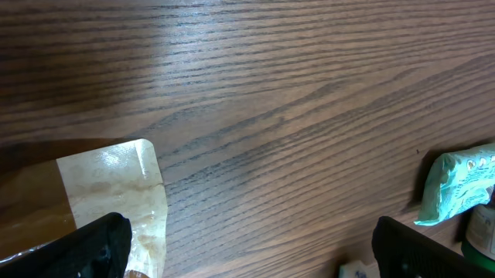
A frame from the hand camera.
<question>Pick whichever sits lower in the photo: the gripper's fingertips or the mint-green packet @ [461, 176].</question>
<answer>The gripper's fingertips are lower in the photo.</answer>
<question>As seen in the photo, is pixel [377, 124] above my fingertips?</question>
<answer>Yes.</answer>
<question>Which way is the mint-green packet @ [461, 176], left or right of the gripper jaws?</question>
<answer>Right, no doubt.</answer>
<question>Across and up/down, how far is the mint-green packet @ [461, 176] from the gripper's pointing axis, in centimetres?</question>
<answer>It's 19.5 centimetres to the right and 5.8 centimetres down in the gripper's frame.</answer>
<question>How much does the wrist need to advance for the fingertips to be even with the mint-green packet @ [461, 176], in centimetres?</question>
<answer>About 11.8 centimetres.</answer>
